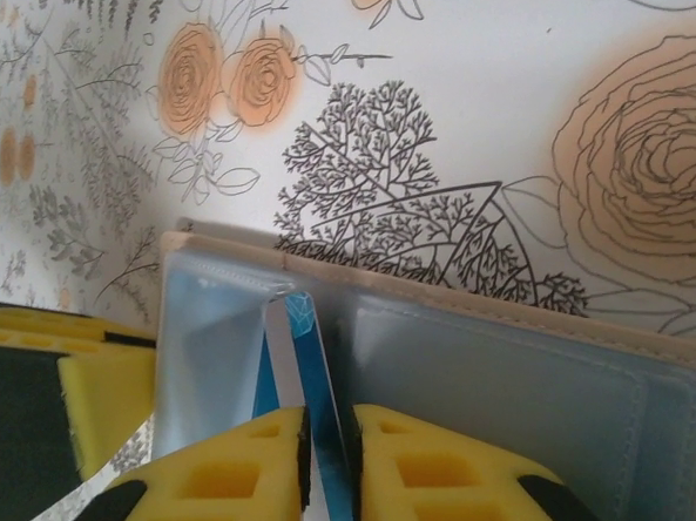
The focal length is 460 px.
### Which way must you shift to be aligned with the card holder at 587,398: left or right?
right

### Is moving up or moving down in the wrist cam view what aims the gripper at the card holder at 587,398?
up

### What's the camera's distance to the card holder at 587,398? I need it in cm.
7.6 cm

